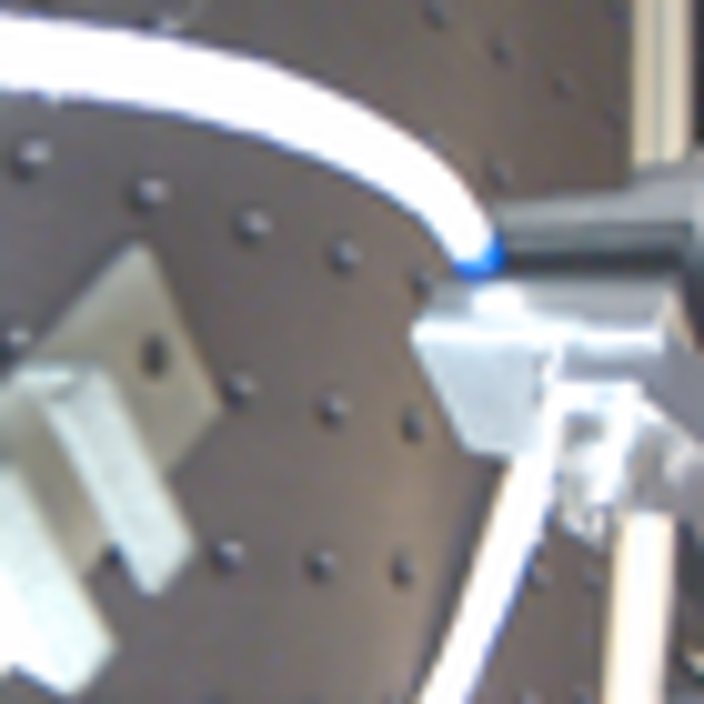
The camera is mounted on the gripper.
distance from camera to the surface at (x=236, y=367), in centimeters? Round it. Roughly 22 cm.
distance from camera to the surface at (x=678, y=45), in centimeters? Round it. Roughly 34 cm.
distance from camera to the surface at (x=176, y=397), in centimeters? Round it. Roughly 20 cm.
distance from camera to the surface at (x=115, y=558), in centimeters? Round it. Roughly 20 cm.
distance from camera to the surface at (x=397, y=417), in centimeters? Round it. Roughly 25 cm.
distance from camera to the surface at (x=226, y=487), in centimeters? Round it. Roughly 21 cm.
